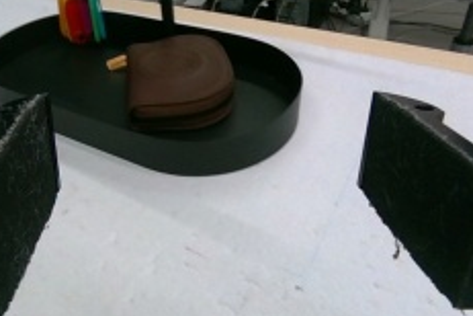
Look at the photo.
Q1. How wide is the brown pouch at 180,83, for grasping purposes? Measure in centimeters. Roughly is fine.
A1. 8

